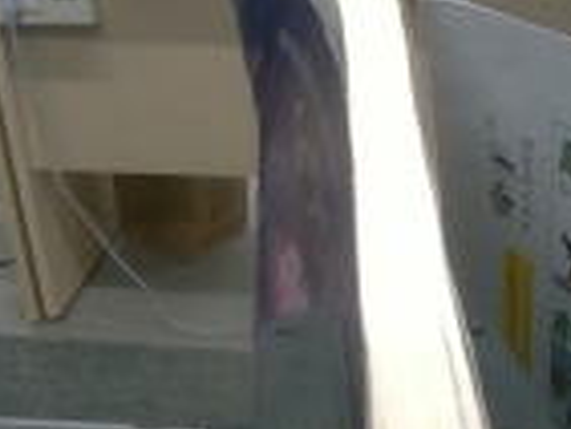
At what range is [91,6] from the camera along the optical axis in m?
1.438

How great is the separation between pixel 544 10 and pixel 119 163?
0.745 metres

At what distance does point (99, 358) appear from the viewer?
162.1 cm

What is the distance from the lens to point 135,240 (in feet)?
6.474

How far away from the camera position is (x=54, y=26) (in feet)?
4.807

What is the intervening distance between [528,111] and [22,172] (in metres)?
1.522

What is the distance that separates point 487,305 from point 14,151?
1.474 m

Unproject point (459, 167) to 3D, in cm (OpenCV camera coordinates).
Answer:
(3.8, -1.0, 19.4)

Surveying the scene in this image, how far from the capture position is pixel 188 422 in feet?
4.761

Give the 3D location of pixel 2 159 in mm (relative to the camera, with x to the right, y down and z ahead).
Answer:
(-499, -92, 1580)

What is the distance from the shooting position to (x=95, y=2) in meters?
1.433

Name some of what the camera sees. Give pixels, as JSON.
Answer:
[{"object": "upright thick purple-covered magazine", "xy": [386, 337]}]

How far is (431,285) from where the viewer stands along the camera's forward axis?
9.0 cm

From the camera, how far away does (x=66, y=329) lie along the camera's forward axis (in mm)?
1706
